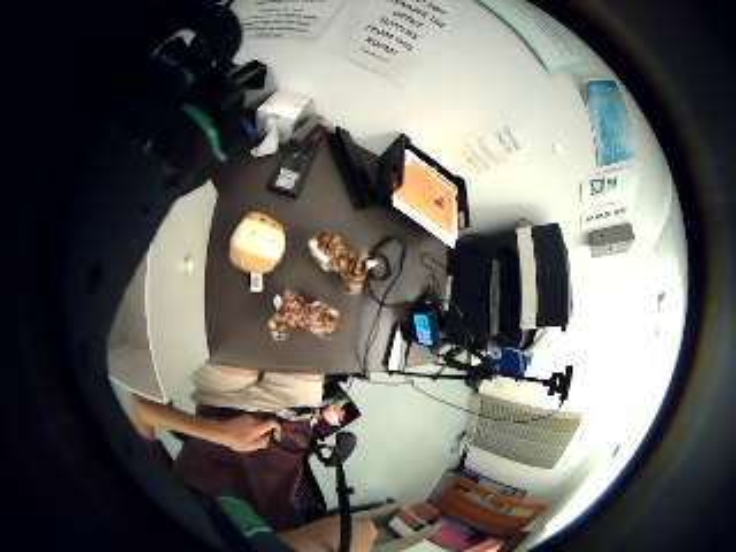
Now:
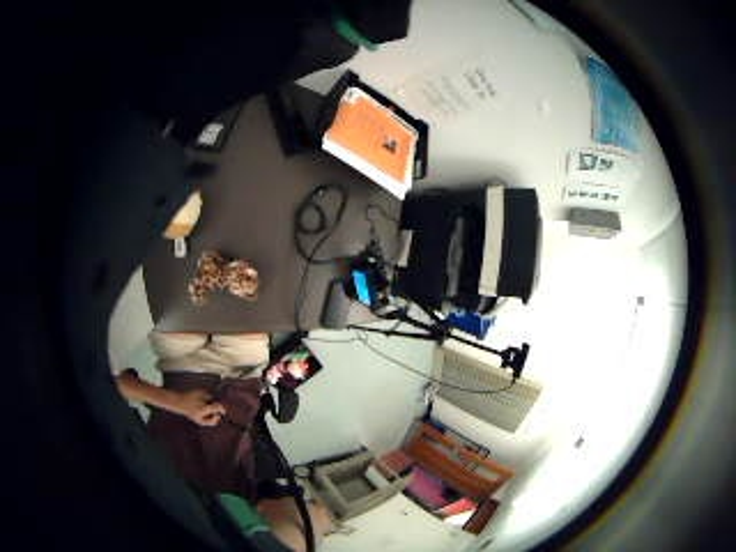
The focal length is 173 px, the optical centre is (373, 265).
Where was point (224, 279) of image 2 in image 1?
[306, 317]
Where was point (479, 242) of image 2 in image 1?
[515, 280]
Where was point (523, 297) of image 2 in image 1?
[561, 325]
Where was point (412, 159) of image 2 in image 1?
[456, 212]
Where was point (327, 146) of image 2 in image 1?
[396, 203]
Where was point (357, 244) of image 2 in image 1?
[415, 290]
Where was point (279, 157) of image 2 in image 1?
[349, 209]
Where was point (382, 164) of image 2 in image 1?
[435, 218]
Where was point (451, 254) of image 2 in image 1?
[492, 295]
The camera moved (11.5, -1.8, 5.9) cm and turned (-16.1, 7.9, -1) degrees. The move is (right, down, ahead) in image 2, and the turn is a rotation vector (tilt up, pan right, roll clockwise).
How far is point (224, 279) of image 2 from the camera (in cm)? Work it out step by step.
Match in image 1: (306, 317)
Lens distortion: too large to triangulate
Depth ~ 28.6 cm
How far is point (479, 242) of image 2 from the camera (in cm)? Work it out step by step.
Match in image 1: (515, 280)
Lens distortion: too large to triangulate
Depth ~ 82.6 cm
